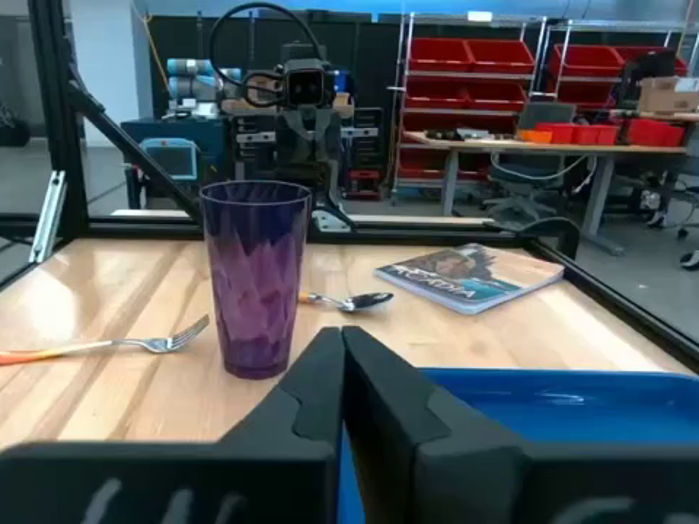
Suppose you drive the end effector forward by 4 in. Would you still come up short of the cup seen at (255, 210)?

Yes

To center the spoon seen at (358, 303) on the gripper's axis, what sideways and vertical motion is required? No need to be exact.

6 cm right; 17 cm down

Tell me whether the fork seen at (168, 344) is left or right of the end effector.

Left

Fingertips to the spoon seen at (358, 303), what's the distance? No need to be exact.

42 cm

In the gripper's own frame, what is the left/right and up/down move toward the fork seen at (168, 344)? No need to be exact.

13 cm left; 17 cm down

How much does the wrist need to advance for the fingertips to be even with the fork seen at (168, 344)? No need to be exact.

30 cm

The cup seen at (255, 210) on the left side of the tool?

Yes

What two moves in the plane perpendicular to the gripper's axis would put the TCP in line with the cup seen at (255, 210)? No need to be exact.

4 cm left; 3 cm down

